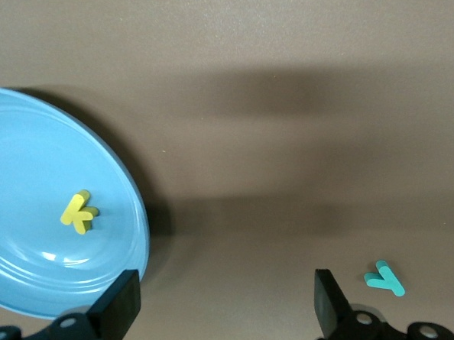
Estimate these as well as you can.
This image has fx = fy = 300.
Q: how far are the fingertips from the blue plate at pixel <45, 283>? about 19.9 centimetres
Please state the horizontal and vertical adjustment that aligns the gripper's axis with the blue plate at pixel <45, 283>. 16.9 centimetres to the left, 5.3 centimetres down
